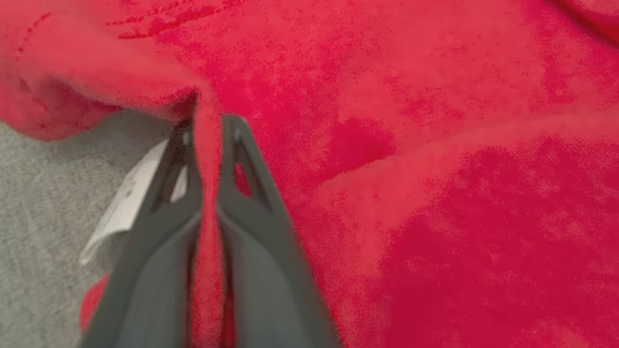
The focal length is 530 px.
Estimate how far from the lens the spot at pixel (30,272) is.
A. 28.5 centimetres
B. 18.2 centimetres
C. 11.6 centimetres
C
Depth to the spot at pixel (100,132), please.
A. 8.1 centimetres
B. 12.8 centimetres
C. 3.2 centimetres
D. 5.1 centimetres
B
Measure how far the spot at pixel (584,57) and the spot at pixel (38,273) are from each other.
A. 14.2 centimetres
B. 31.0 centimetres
A
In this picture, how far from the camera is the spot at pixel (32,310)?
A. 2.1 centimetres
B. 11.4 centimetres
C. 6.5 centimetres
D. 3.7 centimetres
B
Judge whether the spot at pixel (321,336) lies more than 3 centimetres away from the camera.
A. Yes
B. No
A
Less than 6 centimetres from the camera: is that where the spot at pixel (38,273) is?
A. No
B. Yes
A
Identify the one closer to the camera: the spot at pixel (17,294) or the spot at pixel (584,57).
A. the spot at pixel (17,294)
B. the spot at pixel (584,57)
A
